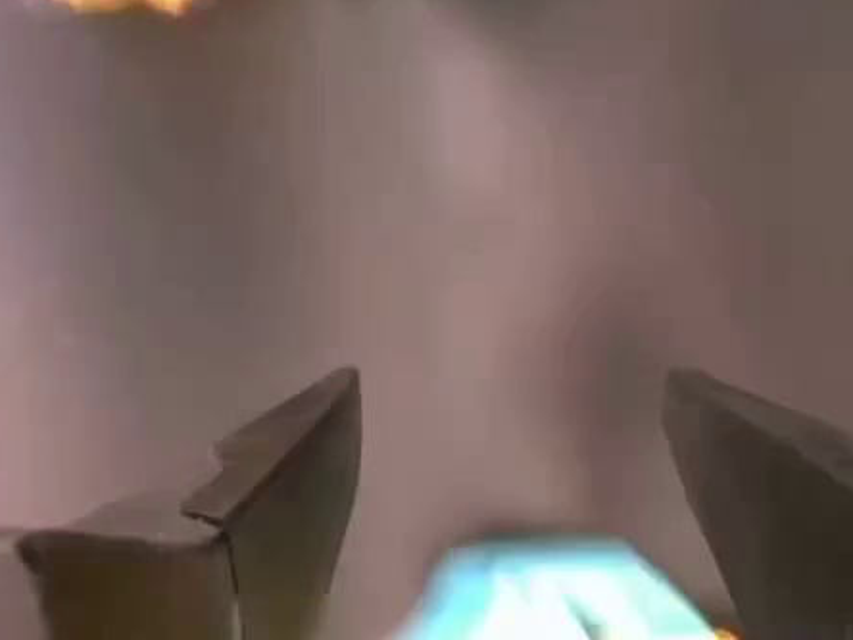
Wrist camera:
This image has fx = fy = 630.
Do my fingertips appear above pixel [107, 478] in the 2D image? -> Yes
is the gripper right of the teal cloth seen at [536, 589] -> No
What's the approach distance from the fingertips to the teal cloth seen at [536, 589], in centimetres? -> 12.0
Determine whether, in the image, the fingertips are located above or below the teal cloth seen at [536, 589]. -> Above
